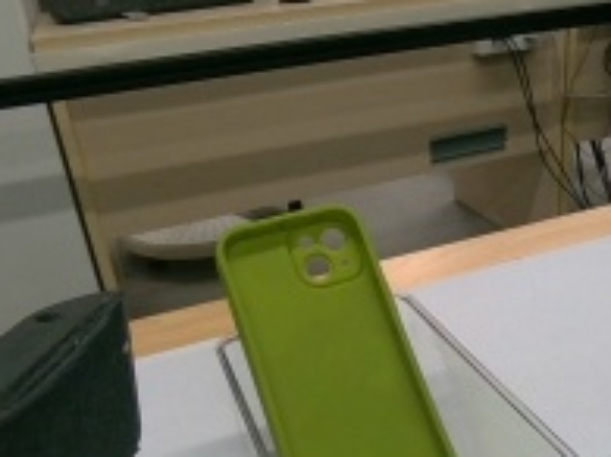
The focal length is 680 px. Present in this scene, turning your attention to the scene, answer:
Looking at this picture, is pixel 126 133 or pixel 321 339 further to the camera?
pixel 126 133

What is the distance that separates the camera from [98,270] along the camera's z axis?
148.3cm

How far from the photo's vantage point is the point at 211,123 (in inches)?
58.13

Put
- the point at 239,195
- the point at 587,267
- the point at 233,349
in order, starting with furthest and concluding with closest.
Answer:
1. the point at 239,195
2. the point at 587,267
3. the point at 233,349

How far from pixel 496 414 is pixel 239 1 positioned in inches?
58.84

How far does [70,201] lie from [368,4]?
28.68 inches

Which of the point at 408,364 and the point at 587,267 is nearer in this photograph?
the point at 408,364

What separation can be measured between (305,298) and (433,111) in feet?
4.405

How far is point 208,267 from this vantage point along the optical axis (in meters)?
2.014

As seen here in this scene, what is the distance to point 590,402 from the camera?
35.4 cm

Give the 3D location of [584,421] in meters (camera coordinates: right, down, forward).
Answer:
(0.148, 0.102, 0.341)

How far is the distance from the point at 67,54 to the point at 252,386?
1144mm

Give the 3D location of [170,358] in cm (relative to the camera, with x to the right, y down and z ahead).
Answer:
(-8.7, 8.6, 45.4)

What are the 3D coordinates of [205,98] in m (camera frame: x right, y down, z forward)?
(-0.202, -0.266, 1.455)

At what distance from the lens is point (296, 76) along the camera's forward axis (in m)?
1.487

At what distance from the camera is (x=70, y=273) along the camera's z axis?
1455 mm

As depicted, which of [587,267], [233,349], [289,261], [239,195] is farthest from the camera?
[239,195]

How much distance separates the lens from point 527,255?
570mm

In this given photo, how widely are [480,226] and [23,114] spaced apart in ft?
4.296

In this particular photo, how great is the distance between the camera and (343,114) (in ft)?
5.089

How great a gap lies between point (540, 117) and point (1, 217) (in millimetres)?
1230

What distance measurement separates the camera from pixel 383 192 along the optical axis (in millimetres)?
2439

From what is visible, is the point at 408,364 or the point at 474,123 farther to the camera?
the point at 474,123
